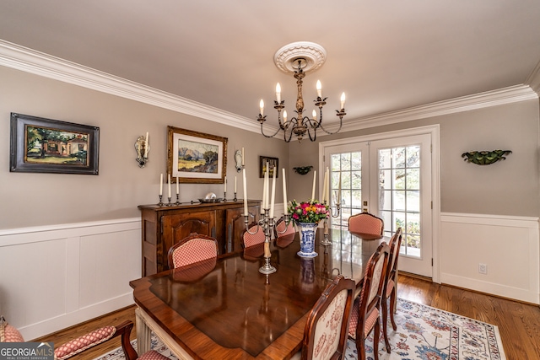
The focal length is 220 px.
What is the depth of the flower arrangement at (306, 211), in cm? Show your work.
Edge pixels: (288, 211), (329, 212)
True size ≈ 33.3 cm
Size in the image = √((329 − 288)² + (212 − 211)²) = 41 px
Depth = focal length × true size / size in the image = 220 × 33.3 / 41 = 178.7 cm
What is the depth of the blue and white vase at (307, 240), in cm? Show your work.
Edge pixels: (307, 222), (307, 258)
True size ≈ 29.4 cm
Size in the image = 258 − 222 = 36 px
Depth = focal length × true size / size in the image = 220 × 29.4 / 36 = 179.7 cm
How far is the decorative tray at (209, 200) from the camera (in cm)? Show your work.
Edge pixels: (198, 201), (223, 200)
True size ≈ 30.8 cm
Size in the image = √((223 − 198)² + (201 − 200)²) = 25 px
Depth = focal length × true size / size in the image = 220 × 30.8 / 25 = 271.0 cm
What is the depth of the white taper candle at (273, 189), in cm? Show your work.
Edge pixels: (274, 166), (271, 219)
True size ≈ 34.0 cm
Size in the image = √((274 − 271)² + (219 − 166)²) = 53 px
Depth = focal length × true size / size in the image = 220 × 34.0 / 53 = 141.1 cm
